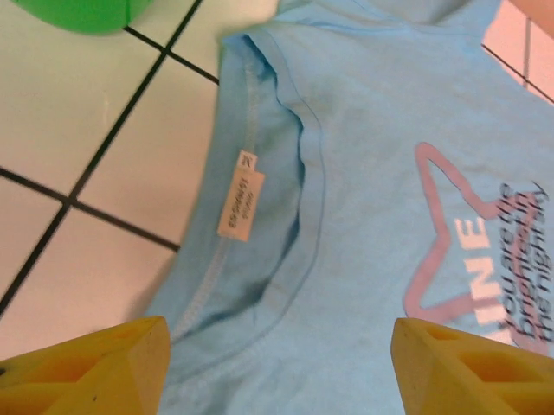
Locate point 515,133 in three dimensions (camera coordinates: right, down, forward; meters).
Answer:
(0.225, -0.071, 0.317)

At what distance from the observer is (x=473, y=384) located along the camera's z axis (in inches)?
2.36

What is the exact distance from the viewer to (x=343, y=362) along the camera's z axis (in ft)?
0.618

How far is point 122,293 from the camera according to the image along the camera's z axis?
15.5 centimetres

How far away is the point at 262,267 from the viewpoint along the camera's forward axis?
184 mm

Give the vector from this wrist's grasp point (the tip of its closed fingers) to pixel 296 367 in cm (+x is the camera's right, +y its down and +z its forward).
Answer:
(1.0, 4.8, 8.4)

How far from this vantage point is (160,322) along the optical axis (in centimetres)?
8.8

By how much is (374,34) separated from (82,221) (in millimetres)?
251

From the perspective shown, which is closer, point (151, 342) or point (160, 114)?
point (151, 342)

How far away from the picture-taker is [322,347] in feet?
0.610

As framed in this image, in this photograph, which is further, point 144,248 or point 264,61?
point 264,61

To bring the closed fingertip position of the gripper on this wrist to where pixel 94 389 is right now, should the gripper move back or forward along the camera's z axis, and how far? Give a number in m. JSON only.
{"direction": "back", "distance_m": 0.035}

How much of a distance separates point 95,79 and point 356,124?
0.532 feet

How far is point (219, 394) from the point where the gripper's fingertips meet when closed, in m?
0.087

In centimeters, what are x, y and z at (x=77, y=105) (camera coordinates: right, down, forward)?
(-9.7, -5.2, 16.7)

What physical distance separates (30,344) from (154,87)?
0.135 meters

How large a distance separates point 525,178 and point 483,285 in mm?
124

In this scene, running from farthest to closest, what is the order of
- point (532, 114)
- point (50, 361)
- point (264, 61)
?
point (532, 114) → point (264, 61) → point (50, 361)

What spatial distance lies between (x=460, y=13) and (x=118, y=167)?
0.339m

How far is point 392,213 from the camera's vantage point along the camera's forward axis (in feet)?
0.758

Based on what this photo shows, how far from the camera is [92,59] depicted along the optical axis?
6.91 inches

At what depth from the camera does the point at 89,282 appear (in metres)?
0.150

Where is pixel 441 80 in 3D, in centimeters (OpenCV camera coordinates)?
(14.2, -11.1, 29.1)

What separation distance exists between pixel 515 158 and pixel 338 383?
26.2 cm

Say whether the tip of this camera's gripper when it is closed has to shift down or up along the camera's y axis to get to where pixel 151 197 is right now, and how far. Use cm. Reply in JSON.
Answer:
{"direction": "up", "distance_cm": 4.0}

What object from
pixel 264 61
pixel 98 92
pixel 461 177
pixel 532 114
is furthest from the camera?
pixel 532 114

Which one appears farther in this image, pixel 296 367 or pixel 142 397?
pixel 296 367
